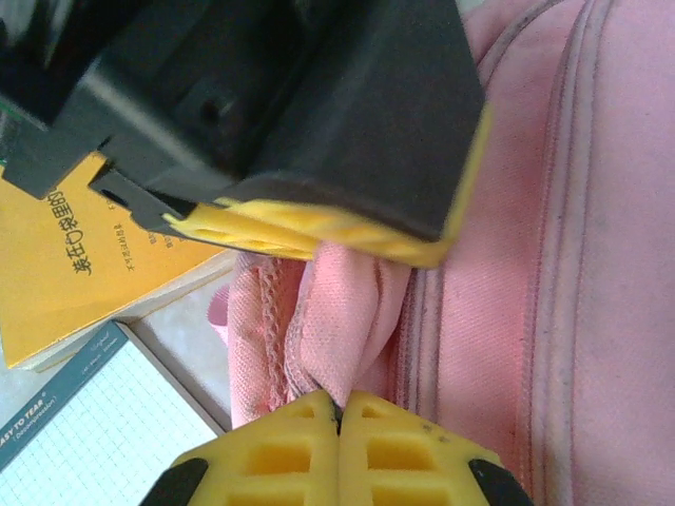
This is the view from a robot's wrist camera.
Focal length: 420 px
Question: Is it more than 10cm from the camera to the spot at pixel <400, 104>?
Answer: no

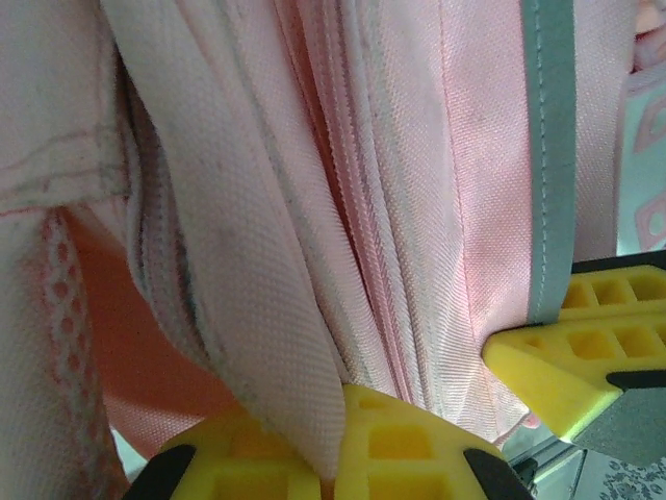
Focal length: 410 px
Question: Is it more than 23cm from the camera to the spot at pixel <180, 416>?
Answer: no

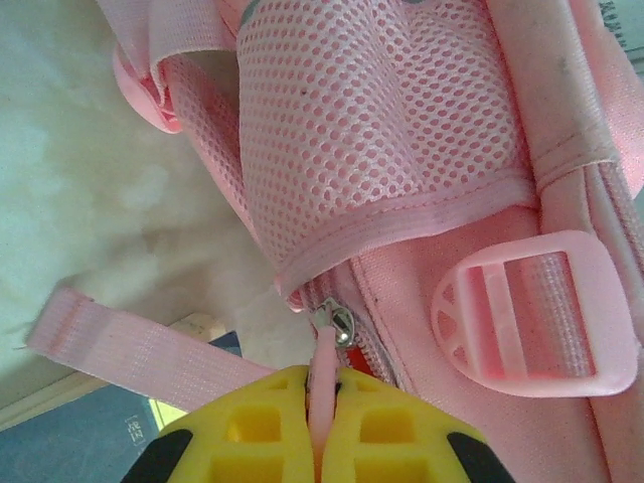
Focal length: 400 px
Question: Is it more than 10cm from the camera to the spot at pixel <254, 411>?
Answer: no

